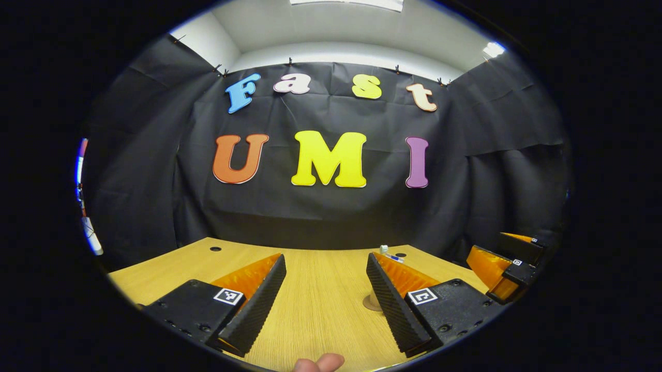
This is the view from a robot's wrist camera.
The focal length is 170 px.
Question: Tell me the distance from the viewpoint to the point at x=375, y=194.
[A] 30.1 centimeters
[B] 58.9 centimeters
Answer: [B] 58.9 centimeters

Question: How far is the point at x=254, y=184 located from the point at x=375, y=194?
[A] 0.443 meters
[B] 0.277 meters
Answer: [A] 0.443 meters

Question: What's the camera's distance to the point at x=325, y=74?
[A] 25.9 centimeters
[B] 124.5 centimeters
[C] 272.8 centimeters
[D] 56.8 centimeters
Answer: [D] 56.8 centimeters

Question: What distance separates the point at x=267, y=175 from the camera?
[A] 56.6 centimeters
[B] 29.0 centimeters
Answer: [A] 56.6 centimeters

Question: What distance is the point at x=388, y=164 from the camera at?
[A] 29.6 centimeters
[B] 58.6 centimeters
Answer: [B] 58.6 centimeters

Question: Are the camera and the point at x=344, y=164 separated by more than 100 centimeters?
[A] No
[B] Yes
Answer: [A] No

